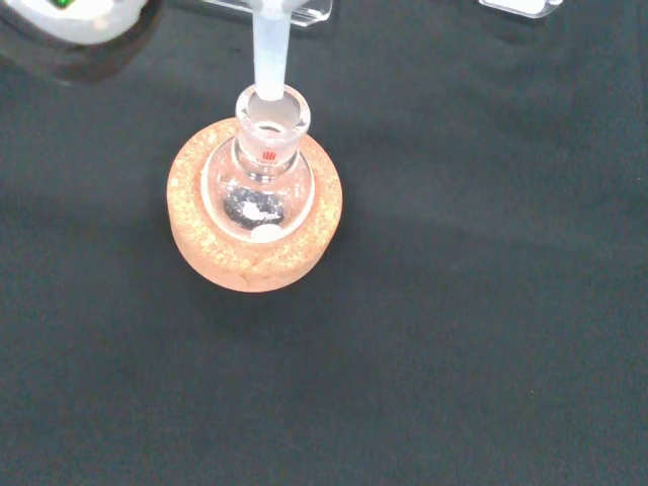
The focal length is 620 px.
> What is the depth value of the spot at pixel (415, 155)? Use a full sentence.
The camera is separated from the spot at pixel (415, 155) by 33.4cm.
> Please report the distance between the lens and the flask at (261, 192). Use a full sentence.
The flask at (261, 192) lies at roughly 25.9cm from the camera.
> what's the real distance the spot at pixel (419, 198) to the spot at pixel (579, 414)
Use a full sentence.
The real-world distance between the spot at pixel (419, 198) and the spot at pixel (579, 414) is approximately 13.2cm.
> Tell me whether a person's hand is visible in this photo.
No, there is no hand visible in the photo.
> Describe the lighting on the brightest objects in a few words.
Bright and somewhat overexposed, with glare.
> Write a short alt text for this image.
A clear glass flask sits in a cork ring on a dark surface, with a translucent white tube at its mouth.
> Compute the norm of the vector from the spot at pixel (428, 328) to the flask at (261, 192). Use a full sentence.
The actual distance between the spot at pixel (428, 328) and the flask at (261, 192) is close to 10.8cm.
